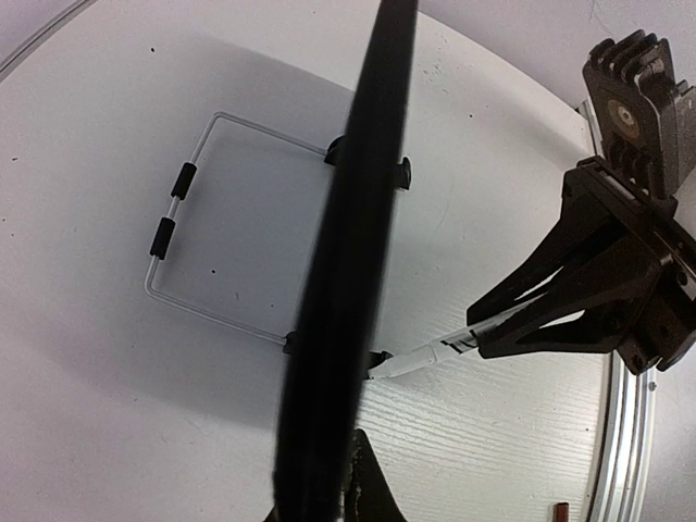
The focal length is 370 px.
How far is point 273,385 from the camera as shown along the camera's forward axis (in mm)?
226

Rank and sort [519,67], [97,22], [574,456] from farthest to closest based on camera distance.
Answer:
1. [519,67]
2. [97,22]
3. [574,456]

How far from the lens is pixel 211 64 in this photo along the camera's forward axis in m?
0.31

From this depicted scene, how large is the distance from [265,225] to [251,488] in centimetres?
18.2

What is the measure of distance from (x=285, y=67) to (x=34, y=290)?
29.9 centimetres

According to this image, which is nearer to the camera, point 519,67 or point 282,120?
point 282,120

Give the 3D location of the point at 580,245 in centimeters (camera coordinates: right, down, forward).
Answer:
(10.3, -0.4, 13.5)

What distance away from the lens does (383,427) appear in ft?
0.77

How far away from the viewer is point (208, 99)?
0.30 metres

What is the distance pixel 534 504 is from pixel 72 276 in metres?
0.40

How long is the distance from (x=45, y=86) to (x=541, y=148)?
567 mm

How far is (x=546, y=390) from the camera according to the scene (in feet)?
0.92

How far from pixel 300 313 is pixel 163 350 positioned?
95 millimetres

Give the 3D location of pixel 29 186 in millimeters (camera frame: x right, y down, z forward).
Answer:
(-246, -54, 221)

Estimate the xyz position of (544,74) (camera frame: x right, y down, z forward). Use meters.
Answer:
(0.344, -0.300, 0.503)

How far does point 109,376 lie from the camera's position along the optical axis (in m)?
0.20

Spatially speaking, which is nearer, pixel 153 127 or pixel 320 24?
pixel 153 127

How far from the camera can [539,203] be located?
1.203 feet

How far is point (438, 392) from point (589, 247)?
162 millimetres

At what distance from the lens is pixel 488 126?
39.1 cm

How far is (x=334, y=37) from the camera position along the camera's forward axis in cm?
37.7

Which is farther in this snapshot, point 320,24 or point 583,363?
point 320,24

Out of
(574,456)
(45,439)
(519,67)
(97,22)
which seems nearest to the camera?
(45,439)
